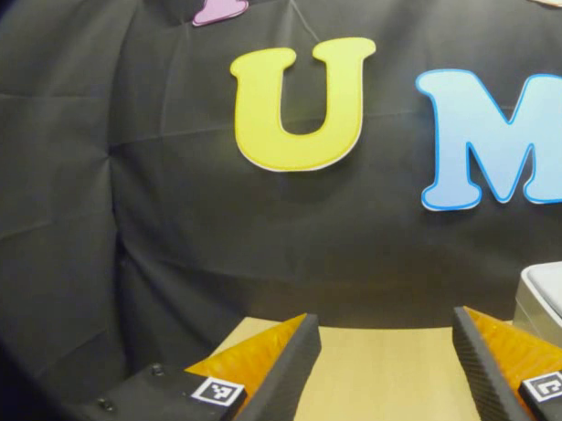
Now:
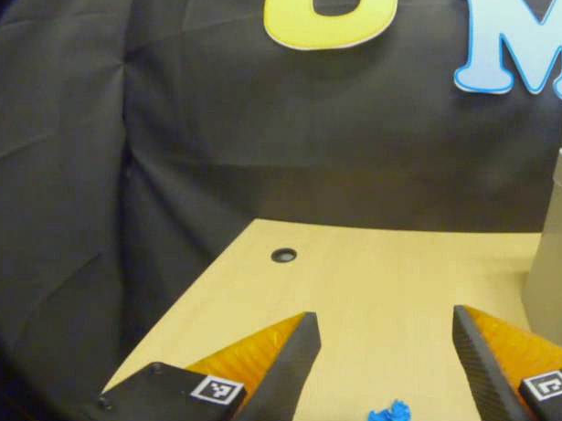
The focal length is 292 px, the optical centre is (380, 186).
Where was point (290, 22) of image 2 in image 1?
[260, 139]
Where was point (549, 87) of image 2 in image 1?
[519, 192]
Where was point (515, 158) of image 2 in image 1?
[489, 261]
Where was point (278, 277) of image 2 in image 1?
hidden
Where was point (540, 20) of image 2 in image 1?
[509, 118]
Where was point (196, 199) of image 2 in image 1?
[188, 296]
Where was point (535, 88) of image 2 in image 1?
[503, 197]
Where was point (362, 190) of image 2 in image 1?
[341, 299]
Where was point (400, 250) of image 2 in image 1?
[380, 353]
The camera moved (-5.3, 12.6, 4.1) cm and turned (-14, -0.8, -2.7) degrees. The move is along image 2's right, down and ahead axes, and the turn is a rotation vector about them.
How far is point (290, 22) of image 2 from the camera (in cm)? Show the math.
In image 1: (260, 139)
Lens distortion: too large to triangulate
Depth by eye ≈ 51.9 cm
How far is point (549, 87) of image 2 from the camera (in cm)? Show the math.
In image 1: (519, 192)
Lens distortion: too large to triangulate
Depth by eye ≈ 53.4 cm
